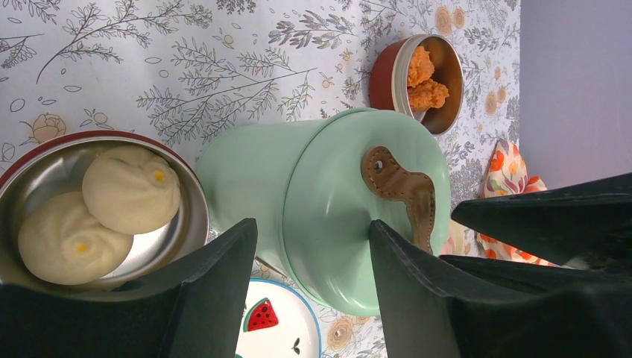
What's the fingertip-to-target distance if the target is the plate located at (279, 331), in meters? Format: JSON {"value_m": 0.221}
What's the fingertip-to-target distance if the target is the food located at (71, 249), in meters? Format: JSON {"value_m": 0.147}
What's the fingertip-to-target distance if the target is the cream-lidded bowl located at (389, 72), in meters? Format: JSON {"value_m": 0.242}
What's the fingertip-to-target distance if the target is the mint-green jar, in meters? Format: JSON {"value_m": 0.028}
